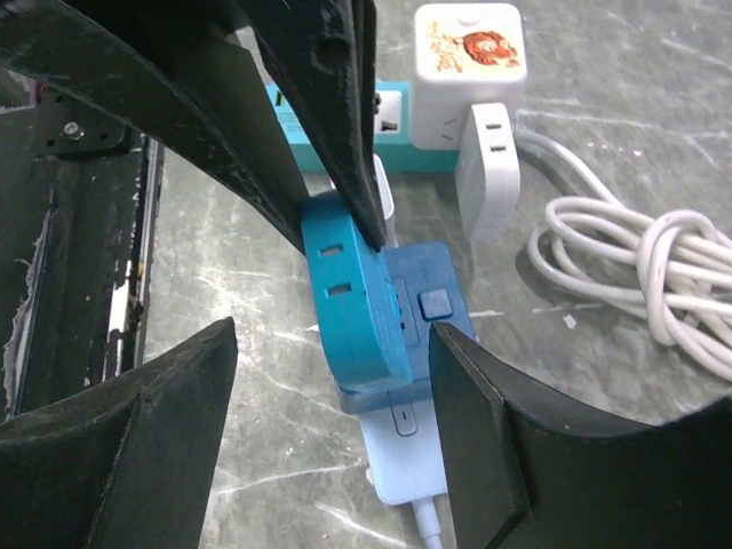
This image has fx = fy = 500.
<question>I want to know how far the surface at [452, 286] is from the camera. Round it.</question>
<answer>21 centimeters</answer>
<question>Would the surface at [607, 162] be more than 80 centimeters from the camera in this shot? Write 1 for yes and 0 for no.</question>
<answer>0</answer>
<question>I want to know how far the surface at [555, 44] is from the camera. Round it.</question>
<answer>37 centimeters</answer>
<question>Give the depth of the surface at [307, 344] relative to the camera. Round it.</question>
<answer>29 centimeters</answer>
